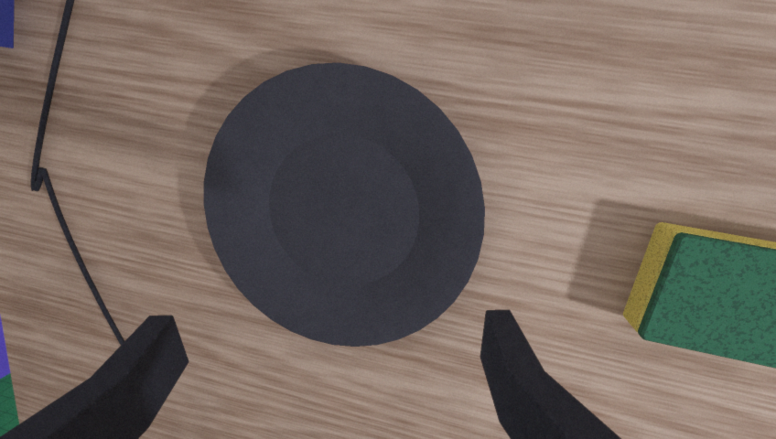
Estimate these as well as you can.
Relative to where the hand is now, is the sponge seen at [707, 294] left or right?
right
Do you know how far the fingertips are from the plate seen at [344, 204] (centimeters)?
11.5 centimeters
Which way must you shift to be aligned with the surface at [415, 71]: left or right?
right
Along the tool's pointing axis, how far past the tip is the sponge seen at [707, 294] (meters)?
0.052 meters
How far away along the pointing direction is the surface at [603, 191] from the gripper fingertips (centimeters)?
9.4 centimeters
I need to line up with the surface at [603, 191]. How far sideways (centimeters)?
14.2 centimeters to the right
